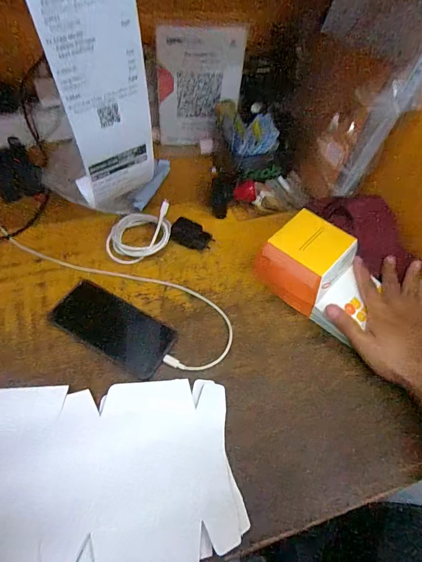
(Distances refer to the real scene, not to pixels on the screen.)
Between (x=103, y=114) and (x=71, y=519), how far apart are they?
0.390m

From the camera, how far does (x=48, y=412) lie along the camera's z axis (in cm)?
40.3

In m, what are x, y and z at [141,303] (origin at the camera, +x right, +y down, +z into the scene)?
(-0.098, 0.032, 0.502)

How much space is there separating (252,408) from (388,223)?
1.127 feet

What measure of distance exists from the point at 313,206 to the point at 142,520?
48.4cm

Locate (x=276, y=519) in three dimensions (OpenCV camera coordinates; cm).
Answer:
(6.9, 25.1, 37.6)

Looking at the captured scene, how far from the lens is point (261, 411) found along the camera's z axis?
42.9 centimetres

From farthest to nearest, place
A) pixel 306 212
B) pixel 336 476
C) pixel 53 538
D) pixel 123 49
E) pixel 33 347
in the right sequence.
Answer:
pixel 306 212, pixel 33 347, pixel 336 476, pixel 53 538, pixel 123 49

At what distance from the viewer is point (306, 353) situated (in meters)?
0.475

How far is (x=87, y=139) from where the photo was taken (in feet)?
1.122

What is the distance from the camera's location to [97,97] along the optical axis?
318 millimetres

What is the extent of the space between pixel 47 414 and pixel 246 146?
46.6 cm

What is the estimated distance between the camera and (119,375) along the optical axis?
0.439m

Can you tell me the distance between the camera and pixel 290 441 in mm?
417

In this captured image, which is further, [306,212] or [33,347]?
[306,212]

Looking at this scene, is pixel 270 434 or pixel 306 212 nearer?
pixel 270 434

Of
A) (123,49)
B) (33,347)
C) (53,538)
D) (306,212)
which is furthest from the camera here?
(306,212)

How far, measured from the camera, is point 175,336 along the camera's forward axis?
1.548 ft

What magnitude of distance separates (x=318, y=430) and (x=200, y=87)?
22.30 inches

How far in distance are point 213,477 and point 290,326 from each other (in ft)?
0.712

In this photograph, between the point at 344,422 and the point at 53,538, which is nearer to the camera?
the point at 53,538

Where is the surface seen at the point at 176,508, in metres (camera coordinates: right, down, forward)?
(-0.035, 0.232, 0.364)

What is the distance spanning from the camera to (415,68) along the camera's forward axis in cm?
45.8
